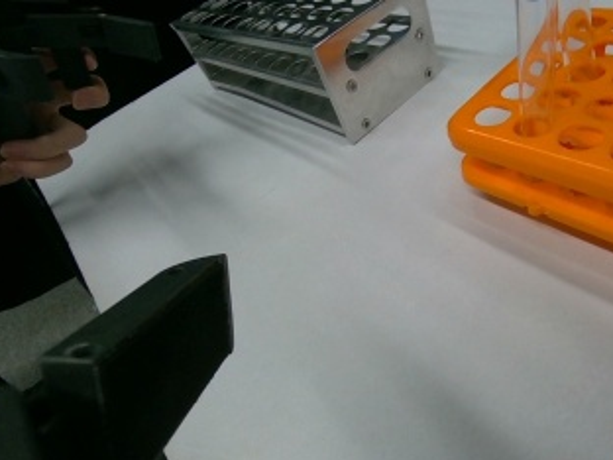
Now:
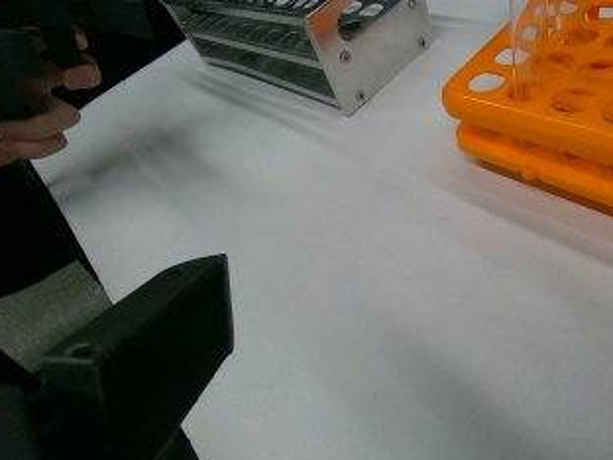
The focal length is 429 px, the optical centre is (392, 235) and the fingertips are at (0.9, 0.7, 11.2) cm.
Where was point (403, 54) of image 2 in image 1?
[410, 83]
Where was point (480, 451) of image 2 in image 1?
out of view
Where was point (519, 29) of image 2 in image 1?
[526, 64]
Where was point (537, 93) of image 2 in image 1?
[543, 128]
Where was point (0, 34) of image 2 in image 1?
[10, 59]
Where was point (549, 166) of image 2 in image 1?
[554, 202]
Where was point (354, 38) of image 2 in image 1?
[361, 67]
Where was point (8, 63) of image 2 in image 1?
[17, 87]
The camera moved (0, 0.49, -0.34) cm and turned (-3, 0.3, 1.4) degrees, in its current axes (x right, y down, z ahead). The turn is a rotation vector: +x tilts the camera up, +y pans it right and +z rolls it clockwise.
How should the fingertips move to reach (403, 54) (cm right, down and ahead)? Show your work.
Match in image 1: (410, 83)
Lens distortion: small
Corrected for the turn = (410, 83) rotated by (3, -0.3, -1.4) degrees = (404, 57)
Parallax in y = 57 - 54 = 3 px, too small to triangulate
Estimated depth ≈ 32.3 cm
Right of the camera ≈ 0.8 cm
Down from the camera ≈ -13.8 cm
From the fingertips = (right, down, depth) - fingertips = (0.8, -13.8, 32.3) - (0.9, 0.7, 11.2) = (-0.1, -14.5, 21.1) cm
Would the fingertips close on that exact spot? no
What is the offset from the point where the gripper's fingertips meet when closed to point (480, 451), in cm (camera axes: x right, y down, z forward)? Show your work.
Match in image 1: out of view, so can't triangulate
Estimated depth ≈ 15.3 cm
Right of the camera = (x - centre x) · depth / focal length = (480 - 392) · 15.3 / 429 = 3.1 cm
Down from the camera = (y - centre y) · depth / focal length = (451 - 235) · 15.3 / 429 = 7.7 cm
From the fingertips = (right, down, depth) - fingertips = (3.1, 7.7, 15.3) - (0.9, 0.7, 11.2) = (2.2, 7.0, 4.1) cm
Would the fingertips close on that exact spot? no
